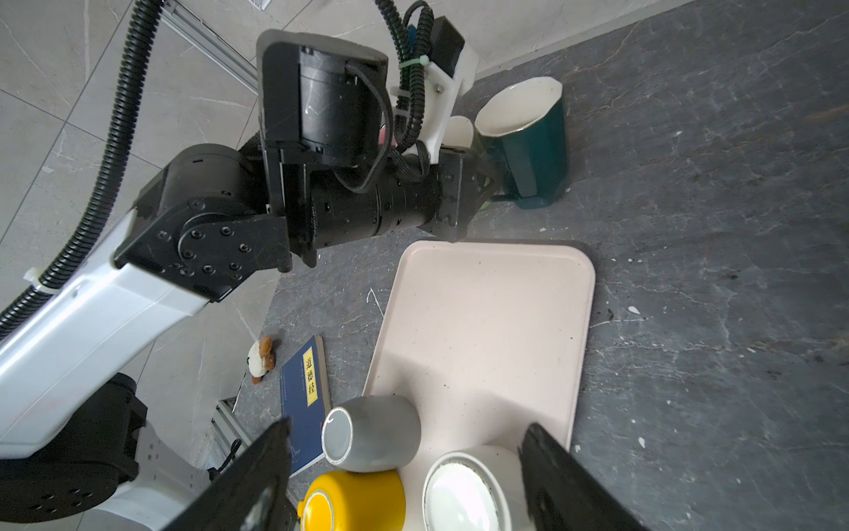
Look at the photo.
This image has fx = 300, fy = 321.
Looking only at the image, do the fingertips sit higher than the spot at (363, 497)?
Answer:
Yes.
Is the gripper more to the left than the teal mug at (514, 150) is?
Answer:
yes
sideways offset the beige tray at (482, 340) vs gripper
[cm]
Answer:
8.7 cm right or so.
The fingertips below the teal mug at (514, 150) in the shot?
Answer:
Yes.
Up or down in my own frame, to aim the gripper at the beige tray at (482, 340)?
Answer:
Move down.
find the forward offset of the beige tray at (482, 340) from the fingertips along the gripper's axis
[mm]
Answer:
224 mm along the approach axis.
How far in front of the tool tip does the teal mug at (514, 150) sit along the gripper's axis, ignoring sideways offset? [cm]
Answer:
24.2 cm in the pointing direction.
